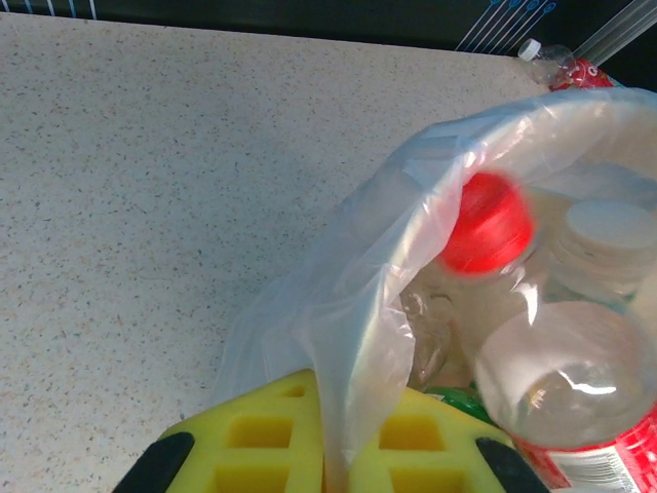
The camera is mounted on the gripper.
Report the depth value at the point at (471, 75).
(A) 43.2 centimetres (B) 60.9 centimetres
(B) 60.9 centimetres
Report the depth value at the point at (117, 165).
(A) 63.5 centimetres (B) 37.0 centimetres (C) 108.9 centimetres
(B) 37.0 centimetres
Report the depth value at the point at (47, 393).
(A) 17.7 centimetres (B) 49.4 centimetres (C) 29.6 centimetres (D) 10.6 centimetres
(C) 29.6 centimetres
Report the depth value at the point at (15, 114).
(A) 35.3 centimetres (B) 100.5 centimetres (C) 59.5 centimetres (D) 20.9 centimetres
(A) 35.3 centimetres
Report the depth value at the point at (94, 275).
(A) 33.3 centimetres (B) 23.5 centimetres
(A) 33.3 centimetres
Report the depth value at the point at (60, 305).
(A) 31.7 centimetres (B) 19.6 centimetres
(A) 31.7 centimetres
